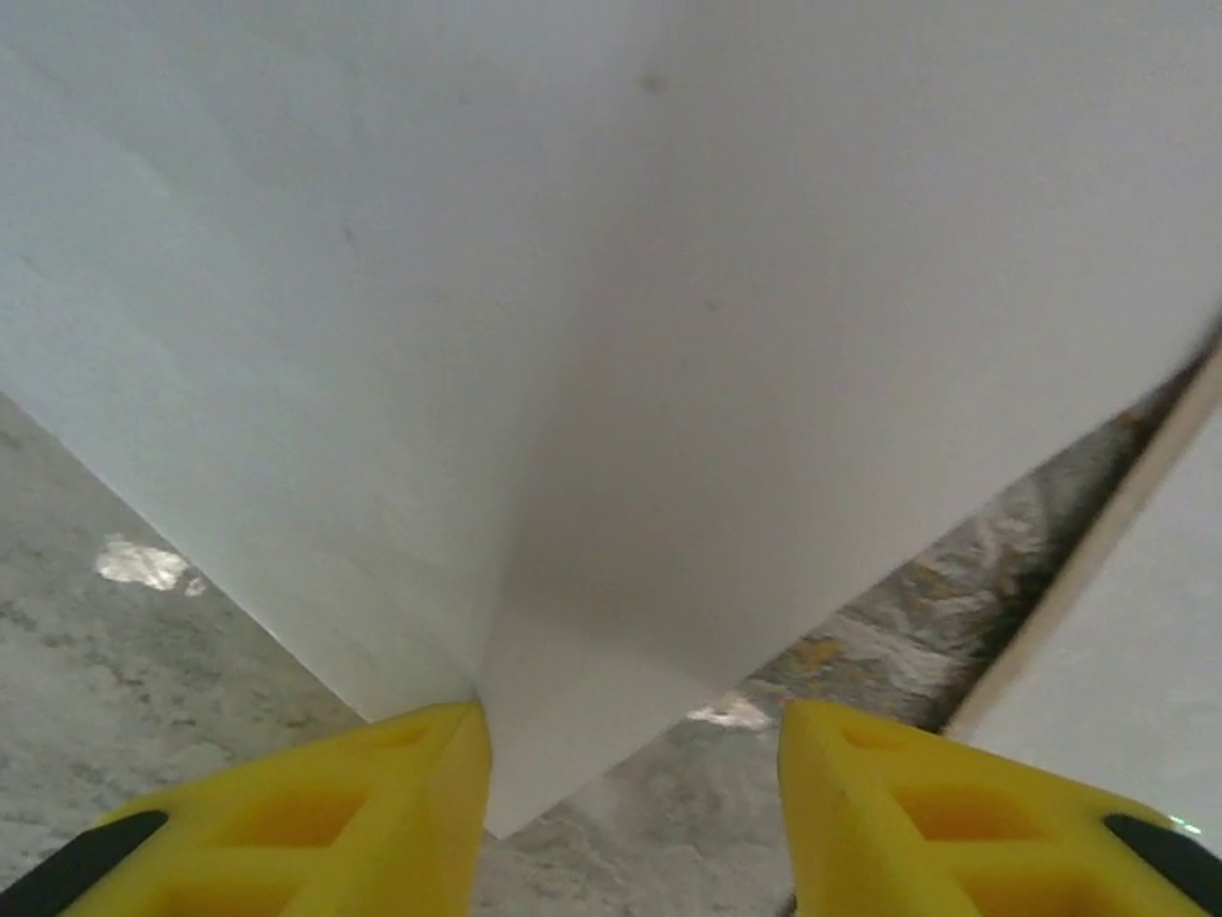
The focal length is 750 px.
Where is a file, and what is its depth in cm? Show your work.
Position in the image: (611, 383)
Edges: (33, 418), (1108, 418)
Size in pixels = 1108 - 33 = 1075 px
Physical size ≈ 12.2 cm
Distance = focal length * physical size / size in pixels = 750 * 12.2 / 1075 = 8.5 cm
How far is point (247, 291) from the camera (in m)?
0.070
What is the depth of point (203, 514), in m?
0.076
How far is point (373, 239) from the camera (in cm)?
7.0
